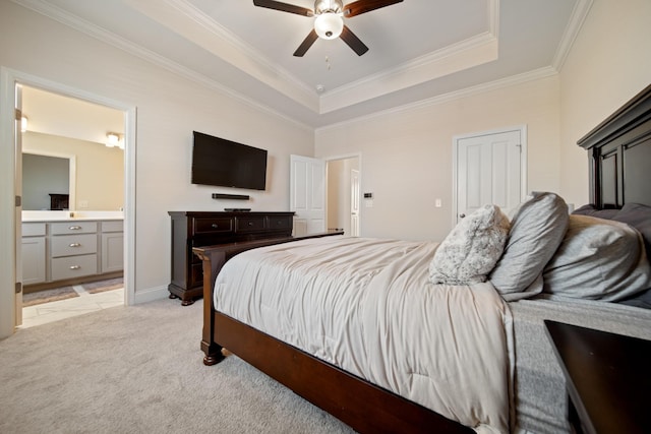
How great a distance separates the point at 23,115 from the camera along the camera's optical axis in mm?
3447

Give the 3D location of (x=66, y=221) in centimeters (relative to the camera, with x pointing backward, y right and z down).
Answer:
(-332, -356, 6)

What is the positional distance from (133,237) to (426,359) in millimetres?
2982

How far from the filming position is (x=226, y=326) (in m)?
1.50

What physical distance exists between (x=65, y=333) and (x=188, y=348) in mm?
1131

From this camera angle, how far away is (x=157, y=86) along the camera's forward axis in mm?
2770

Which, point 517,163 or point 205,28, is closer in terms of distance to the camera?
point 205,28

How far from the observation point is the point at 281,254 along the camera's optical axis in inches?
60.1

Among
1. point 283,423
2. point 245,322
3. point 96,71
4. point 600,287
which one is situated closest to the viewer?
point 600,287

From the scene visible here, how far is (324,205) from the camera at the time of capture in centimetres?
495

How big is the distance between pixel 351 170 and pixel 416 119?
8.05 ft

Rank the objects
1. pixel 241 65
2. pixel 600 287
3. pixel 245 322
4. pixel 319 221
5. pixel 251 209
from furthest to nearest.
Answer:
1. pixel 319 221
2. pixel 251 209
3. pixel 241 65
4. pixel 245 322
5. pixel 600 287

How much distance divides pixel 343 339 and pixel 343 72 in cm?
359

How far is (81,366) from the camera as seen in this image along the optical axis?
1559 mm

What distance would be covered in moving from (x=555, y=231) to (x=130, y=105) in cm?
357

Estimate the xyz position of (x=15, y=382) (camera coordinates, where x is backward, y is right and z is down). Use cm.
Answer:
(-140, -180, 96)

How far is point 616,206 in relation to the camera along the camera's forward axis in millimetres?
1435

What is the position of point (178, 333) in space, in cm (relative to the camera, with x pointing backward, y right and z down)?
(-197, -120, 96)

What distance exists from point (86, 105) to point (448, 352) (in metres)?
4.81

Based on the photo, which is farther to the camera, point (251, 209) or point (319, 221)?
point (319, 221)

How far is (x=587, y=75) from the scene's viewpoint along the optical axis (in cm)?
211

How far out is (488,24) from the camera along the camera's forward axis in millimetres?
2562
